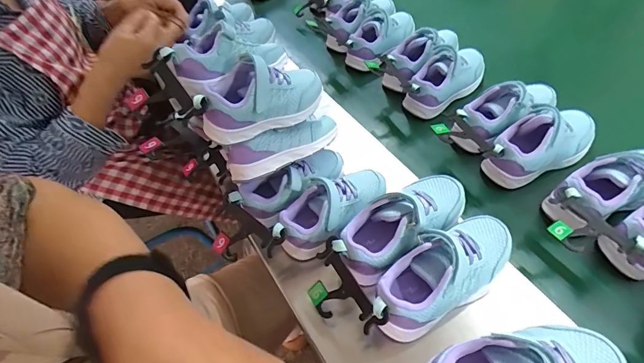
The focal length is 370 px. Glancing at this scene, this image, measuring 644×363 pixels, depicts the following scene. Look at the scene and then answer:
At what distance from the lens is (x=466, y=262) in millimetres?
381

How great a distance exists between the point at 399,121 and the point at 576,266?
0.33 metres

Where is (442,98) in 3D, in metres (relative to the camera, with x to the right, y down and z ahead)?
(0.199, -0.137, 0.606)

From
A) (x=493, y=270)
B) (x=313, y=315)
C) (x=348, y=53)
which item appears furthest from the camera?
(x=348, y=53)

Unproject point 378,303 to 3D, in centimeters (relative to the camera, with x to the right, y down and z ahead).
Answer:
(5.5, 11.9, 35.9)

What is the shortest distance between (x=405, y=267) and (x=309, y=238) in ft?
0.37

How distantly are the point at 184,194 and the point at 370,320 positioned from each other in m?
0.55

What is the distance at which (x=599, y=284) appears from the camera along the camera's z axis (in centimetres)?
46.0

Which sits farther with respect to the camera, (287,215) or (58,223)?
(287,215)

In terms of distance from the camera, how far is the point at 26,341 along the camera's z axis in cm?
20.5

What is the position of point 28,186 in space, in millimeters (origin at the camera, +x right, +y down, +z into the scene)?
(-234, 4, 294)

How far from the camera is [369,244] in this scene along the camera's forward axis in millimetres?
446

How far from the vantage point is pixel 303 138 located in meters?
0.46

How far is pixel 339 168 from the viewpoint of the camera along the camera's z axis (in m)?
0.51

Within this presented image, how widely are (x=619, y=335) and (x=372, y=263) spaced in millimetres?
311

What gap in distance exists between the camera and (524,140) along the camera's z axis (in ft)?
1.71

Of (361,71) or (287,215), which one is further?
(361,71)

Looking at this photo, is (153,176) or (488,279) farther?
(153,176)

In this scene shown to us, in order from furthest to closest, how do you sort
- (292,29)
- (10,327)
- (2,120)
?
(292,29) > (2,120) > (10,327)

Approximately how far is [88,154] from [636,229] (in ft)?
2.48

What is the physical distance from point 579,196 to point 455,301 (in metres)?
0.20

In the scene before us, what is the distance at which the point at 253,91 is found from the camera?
0.39m

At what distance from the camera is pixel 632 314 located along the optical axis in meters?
0.43
